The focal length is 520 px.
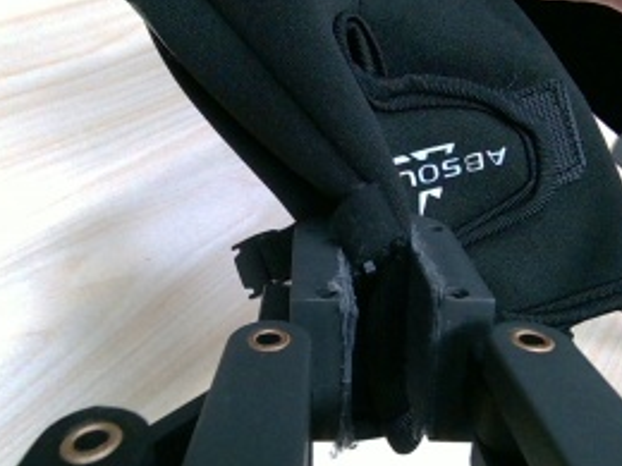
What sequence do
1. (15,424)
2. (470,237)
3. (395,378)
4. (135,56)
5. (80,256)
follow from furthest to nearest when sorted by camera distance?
(135,56)
(80,256)
(15,424)
(470,237)
(395,378)

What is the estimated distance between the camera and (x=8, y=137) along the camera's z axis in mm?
257

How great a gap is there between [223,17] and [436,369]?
2.77 inches

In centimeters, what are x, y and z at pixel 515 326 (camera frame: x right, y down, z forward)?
(3.0, 1.4, 7.7)

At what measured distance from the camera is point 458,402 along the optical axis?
80 mm

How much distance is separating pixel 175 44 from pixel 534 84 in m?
0.091

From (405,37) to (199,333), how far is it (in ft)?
0.545

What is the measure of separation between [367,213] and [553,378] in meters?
0.043

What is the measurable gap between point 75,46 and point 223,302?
6.91 inches

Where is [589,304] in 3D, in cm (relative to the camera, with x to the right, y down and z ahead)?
(7.4, 1.9, 13.6)

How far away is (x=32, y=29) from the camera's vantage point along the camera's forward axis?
0.295m

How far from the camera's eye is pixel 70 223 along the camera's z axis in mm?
246

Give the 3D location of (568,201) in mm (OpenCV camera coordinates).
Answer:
(66, -8, 131)

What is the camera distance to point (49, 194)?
0.818 feet

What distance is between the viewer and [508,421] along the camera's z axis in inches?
2.55

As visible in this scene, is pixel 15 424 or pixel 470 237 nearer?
pixel 470 237

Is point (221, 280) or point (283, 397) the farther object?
point (221, 280)

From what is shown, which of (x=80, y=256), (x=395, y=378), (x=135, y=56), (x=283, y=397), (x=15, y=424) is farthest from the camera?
(x=135, y=56)

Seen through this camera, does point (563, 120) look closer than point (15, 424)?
Yes

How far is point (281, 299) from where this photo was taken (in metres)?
0.091

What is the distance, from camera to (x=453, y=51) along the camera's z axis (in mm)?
127

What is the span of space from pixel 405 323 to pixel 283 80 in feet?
0.164

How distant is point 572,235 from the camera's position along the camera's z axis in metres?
0.132
